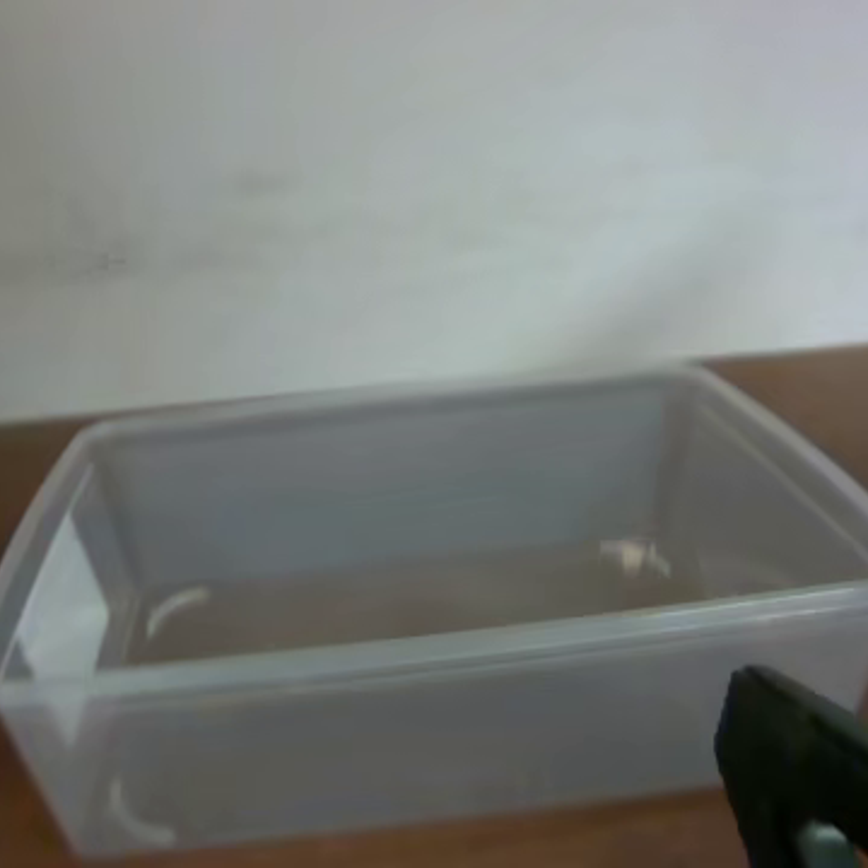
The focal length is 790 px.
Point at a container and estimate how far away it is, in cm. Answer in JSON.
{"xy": [370, 611], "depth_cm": 40.0}
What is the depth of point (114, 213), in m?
0.591
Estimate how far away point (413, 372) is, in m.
0.655
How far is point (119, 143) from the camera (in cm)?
56.9
